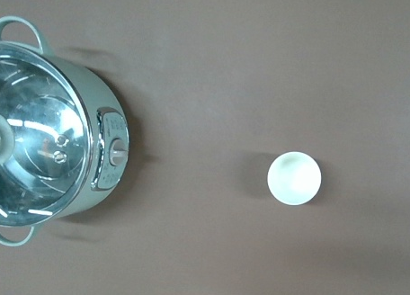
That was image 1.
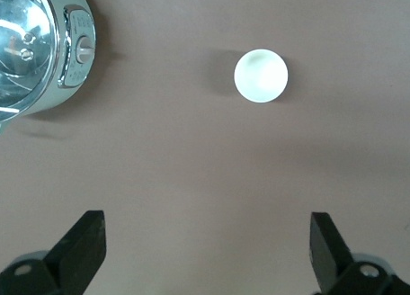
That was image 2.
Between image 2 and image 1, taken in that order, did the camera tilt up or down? up
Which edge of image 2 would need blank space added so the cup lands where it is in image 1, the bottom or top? top
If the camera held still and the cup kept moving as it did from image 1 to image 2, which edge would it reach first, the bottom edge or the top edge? the top edge
